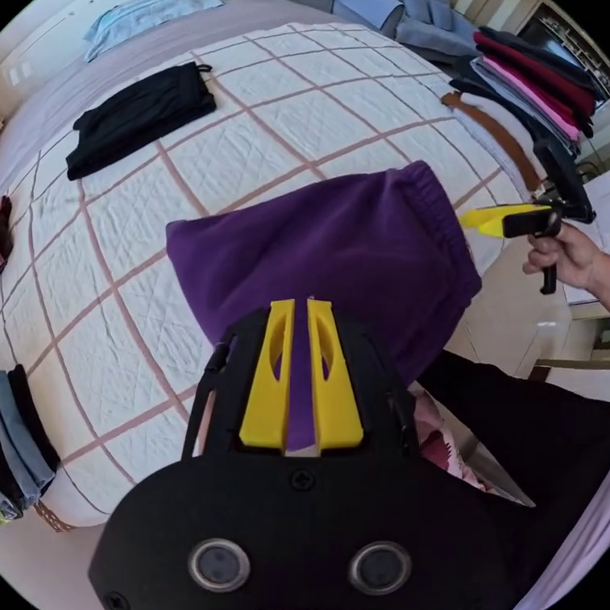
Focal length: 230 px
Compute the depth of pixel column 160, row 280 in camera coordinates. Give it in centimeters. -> roughly 34.4 centimeters
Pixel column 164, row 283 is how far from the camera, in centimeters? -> roughly 34.4 centimeters
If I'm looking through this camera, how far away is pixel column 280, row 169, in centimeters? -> roughly 40.2 centimeters
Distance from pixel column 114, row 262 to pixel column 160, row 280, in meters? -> roughly 0.123 meters
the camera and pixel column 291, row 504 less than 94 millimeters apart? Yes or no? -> yes
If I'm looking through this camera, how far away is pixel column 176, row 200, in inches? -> roughly 14.4 inches
